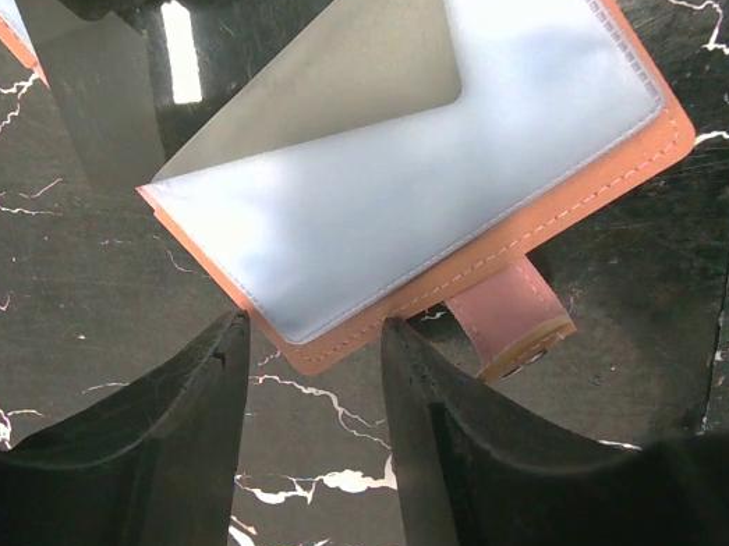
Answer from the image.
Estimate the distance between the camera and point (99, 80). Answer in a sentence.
The camera is 12.6 centimeters from point (99, 80).

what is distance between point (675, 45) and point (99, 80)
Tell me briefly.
Roughly 11.8 centimeters.

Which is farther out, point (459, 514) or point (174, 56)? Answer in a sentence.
Point (174, 56) is further.

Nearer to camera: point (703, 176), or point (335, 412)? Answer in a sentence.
Point (703, 176) is in front.

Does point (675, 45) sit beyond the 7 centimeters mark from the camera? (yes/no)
Yes

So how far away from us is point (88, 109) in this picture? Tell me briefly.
Roughly 13.1 centimeters.

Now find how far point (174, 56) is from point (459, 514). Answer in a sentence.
It comes to 10.2 centimeters.

